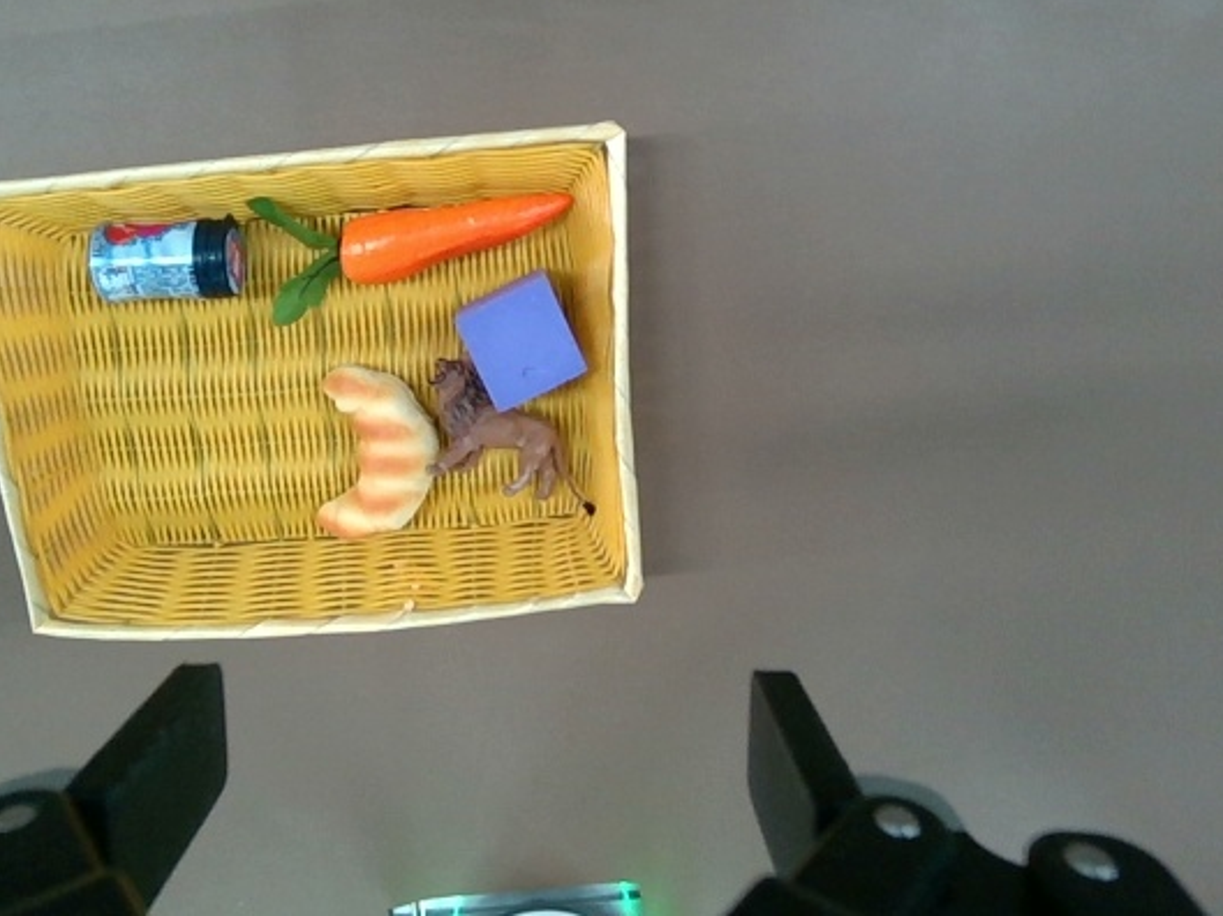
- If someone slid the carrot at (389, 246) over to the brown toy animal, would it travel up or down in the frame?
A: down
B: up
- A
- Quick check: is the purple block at (516, 336) narrow enough for fingers that open to 30 mm?
A: No
B: Yes
- A
- The brown toy animal at (475, 429) needs to end up where the purple block at (516, 336) is; how far left/right, up/down and forward/back should it go by the camera's axes?
A: right: 28 mm, then up: 57 mm, then back: 37 mm
B: left: 28 mm, then up: 57 mm, then back: 37 mm
C: right: 28 mm, then down: 57 mm, then back: 37 mm
D: left: 28 mm, then down: 57 mm, then back: 37 mm
- A
